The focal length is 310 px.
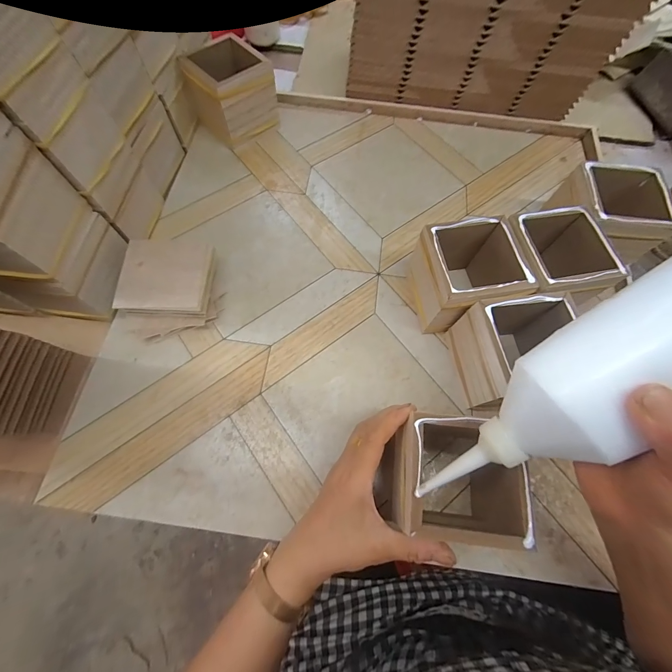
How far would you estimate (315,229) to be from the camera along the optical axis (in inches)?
16.35

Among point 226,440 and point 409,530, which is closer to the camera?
point 409,530

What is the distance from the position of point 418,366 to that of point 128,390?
31.7 centimetres

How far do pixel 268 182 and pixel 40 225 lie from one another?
0.875 ft

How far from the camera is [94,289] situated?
0.332 meters

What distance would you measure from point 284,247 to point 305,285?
0.062 meters

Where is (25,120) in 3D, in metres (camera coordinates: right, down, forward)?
(-0.241, -0.167, 0.241)

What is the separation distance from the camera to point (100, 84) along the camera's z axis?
11.86 inches

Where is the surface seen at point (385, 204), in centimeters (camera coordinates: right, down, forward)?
(6.9, -18.5, 43.5)

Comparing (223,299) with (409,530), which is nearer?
(409,530)

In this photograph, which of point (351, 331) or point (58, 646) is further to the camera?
point (58, 646)

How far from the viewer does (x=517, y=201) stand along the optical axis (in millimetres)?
444

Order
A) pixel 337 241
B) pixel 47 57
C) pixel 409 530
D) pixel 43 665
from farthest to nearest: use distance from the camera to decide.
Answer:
pixel 43 665 → pixel 337 241 → pixel 47 57 → pixel 409 530

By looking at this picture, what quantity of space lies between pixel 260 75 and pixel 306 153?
0.105 meters

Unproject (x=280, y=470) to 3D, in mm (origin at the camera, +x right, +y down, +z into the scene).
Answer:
(-55, 133, 307)

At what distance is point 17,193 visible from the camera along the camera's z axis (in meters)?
0.247

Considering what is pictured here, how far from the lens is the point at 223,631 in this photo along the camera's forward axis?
0.237 meters

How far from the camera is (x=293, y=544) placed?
0.249 m

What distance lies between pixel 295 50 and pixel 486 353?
643mm

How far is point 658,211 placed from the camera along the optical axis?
1.103 ft

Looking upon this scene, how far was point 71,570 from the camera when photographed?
2.764 ft

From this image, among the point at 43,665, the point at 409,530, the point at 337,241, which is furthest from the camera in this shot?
the point at 43,665

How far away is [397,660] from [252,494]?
20.2 cm
